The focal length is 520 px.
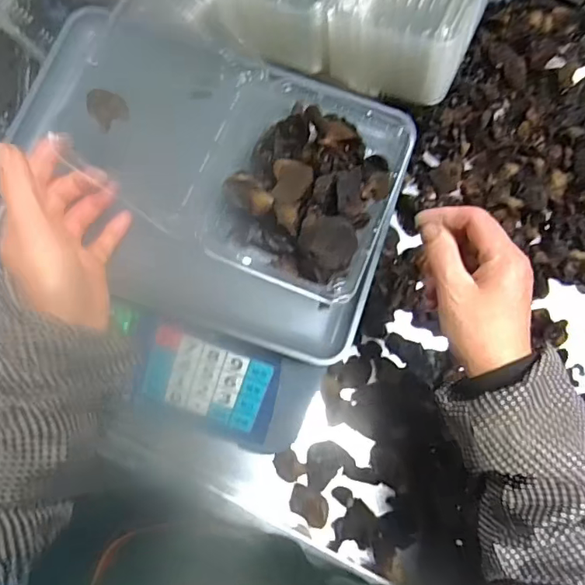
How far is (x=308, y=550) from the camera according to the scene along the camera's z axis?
0.517 m

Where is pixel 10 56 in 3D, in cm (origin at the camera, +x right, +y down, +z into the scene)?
(-29.9, -25.1, 53.4)

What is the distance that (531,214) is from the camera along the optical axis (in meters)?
0.582

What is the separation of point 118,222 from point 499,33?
1.610 ft

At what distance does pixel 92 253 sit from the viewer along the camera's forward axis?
1.239ft

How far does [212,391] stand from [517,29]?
52.9 centimetres

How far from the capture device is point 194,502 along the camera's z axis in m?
0.520

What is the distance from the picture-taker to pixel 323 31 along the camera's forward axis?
522 mm

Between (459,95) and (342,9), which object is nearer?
(342,9)

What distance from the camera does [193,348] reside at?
471 millimetres

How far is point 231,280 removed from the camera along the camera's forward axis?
1.518 feet

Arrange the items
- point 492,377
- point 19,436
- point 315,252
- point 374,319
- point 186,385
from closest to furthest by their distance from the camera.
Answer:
point 19,436
point 492,377
point 315,252
point 186,385
point 374,319

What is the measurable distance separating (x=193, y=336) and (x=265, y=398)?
0.285ft

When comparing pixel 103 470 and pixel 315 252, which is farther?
pixel 103 470

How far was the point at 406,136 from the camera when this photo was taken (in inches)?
17.33

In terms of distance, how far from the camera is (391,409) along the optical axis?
1.814ft

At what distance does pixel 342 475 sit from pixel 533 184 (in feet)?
1.218

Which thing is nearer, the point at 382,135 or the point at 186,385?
the point at 382,135

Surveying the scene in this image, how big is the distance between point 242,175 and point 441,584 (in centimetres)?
42.9

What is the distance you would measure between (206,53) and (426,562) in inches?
20.73

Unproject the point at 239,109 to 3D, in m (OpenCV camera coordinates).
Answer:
(-0.046, -0.157, 0.439)

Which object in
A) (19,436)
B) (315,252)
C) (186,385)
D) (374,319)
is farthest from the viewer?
(374,319)

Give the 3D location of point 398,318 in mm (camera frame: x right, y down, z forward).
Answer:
(113, 27, 562)
